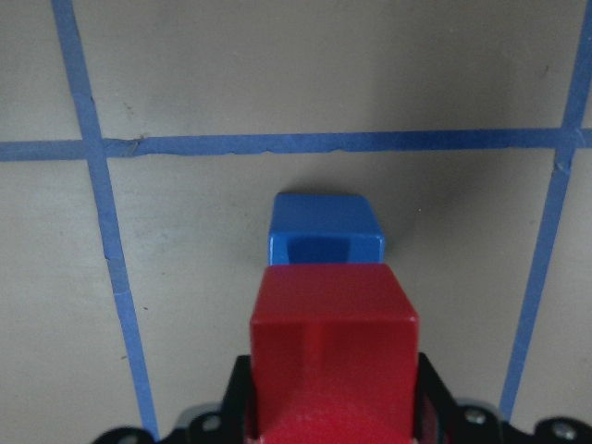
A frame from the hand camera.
the blue block near x=323, y=231 depth from viewpoint (metres): 0.181
pixel x=425, y=404 distance from lens (metres): 0.129
farther from viewpoint pixel x=67, y=154 vs pixel x=307, y=403: pixel x=67, y=154
